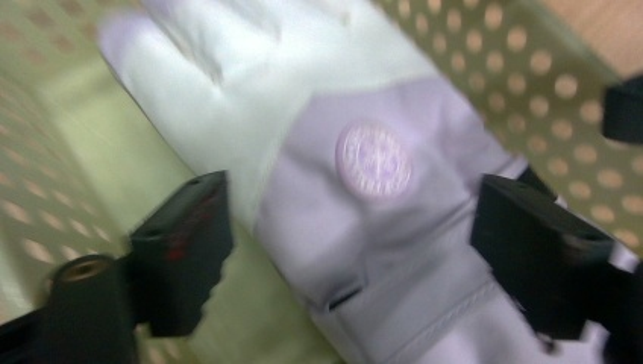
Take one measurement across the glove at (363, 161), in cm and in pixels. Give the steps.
True size ≈ 10.0 cm
Endpoints: (262, 244), (454, 88)
Size in the image = √((454 - 262)² + (244 - 88)²) = 247 px
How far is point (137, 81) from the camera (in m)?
0.138
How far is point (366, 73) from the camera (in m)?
0.133
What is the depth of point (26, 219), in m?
0.105
